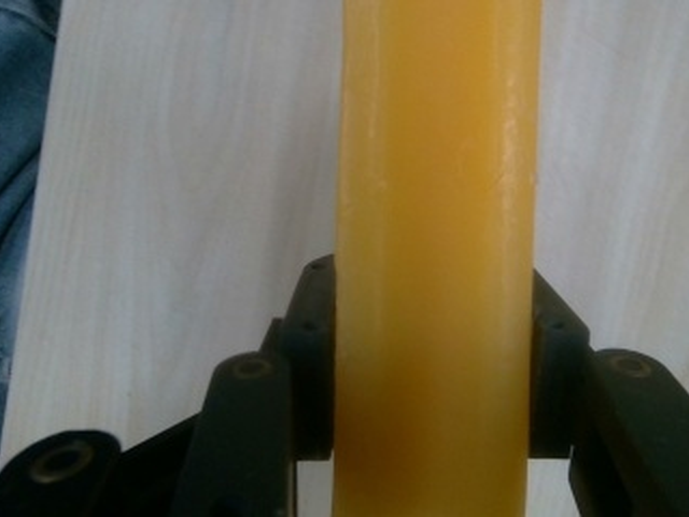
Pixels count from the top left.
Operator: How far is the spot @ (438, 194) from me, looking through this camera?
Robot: About 6.6 cm
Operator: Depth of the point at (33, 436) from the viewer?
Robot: About 20.3 cm
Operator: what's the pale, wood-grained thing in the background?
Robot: It's a flat surface with a light wood-grain finish, like a tabletop.
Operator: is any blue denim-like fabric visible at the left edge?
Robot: Yes, at the left edge.
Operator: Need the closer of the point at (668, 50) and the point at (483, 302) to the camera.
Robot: The point at (483, 302)
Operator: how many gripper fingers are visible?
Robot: There are two gripper fingers visible.
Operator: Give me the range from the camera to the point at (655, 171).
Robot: About 16.1 cm
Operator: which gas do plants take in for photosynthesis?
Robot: Carbon dioxide
